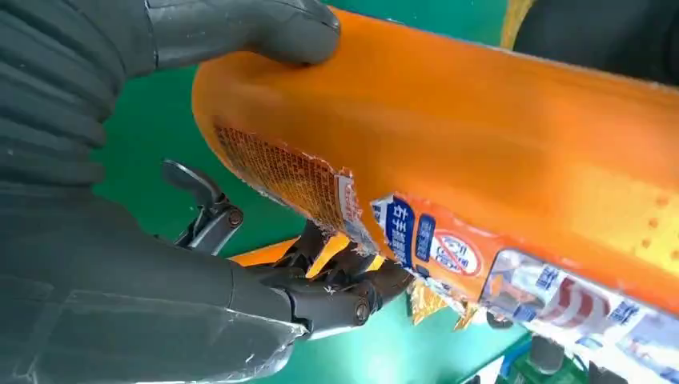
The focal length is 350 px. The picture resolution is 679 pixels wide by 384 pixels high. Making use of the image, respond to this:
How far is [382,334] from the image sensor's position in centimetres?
48.6

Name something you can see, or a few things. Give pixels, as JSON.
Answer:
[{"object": "bottle", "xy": [480, 143]}]
